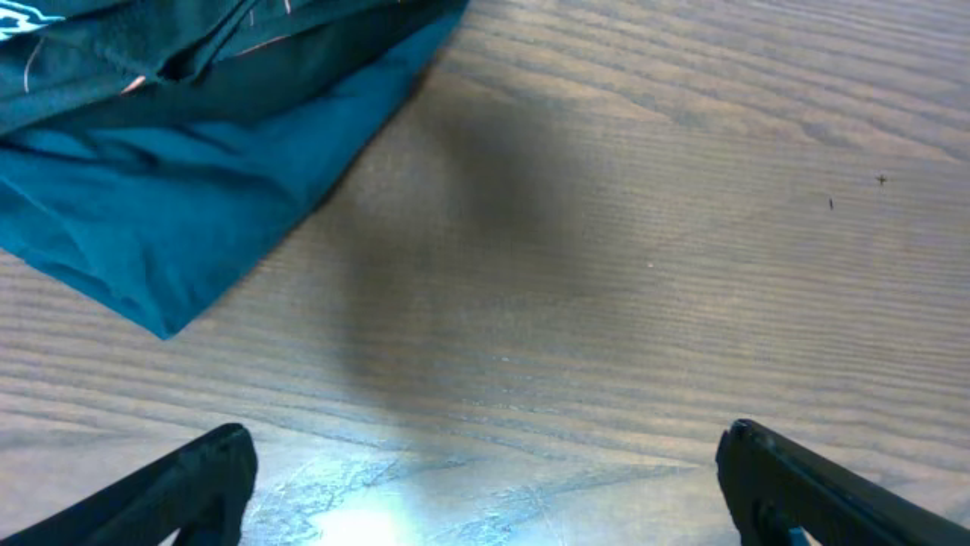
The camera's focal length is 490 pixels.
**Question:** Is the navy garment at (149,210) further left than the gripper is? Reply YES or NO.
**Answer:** YES

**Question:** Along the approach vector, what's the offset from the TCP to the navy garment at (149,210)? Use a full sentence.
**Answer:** The approach depth from the fingertips to the navy garment at (149,210) is about 96 millimetres.

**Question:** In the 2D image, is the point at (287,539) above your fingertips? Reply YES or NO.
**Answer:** NO.

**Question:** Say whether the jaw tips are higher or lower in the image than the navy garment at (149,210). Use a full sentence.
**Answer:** The jaw tips are lower in the image.

